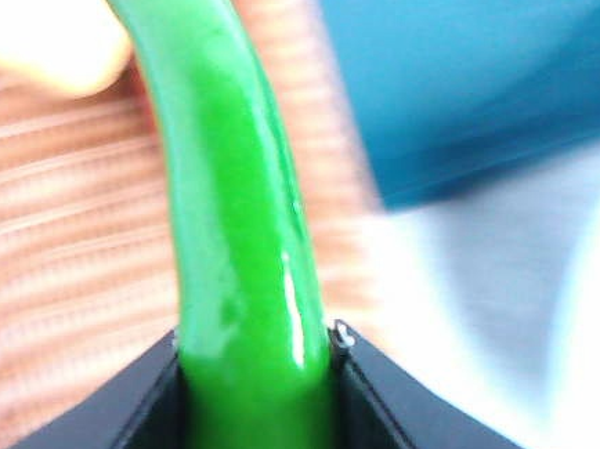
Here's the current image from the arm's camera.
Find the depth of the point seen at <17, 283>.
Answer: ~27.7 cm.
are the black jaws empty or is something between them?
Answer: they're not empty, there's something between them.
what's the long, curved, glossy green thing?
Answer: it looks like a green pepper, maybe a plastic one, though it's too blurry to be certain.
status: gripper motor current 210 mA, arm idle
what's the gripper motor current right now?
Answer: the gripper motor current is 210 mA.
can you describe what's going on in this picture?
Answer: a black gripper is holding a long, shiny green object up close to the camera. behind it is a blurry orange-brown striped surface with a pale yellow thing at the upper left. there's also something blue at the upper right and a whitish area below it.
